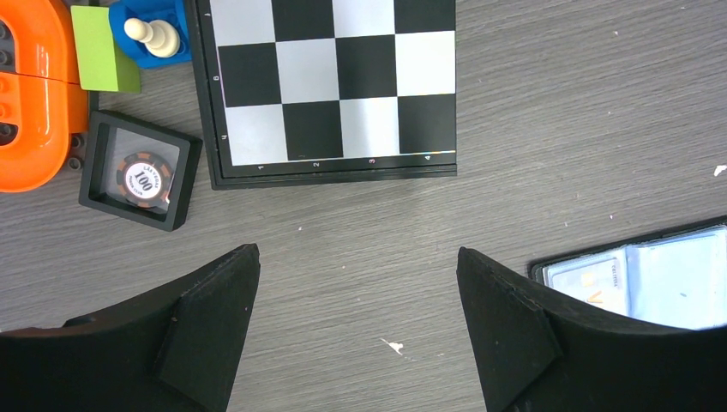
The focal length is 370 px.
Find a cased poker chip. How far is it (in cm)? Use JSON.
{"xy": [145, 173], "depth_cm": 26.8}
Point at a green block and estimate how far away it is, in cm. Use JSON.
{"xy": [110, 73], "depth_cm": 23.9}
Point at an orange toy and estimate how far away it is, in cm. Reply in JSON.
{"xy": [44, 99], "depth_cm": 24.1}
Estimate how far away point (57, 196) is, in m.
0.28
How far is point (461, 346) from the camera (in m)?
0.31
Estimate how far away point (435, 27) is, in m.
0.22
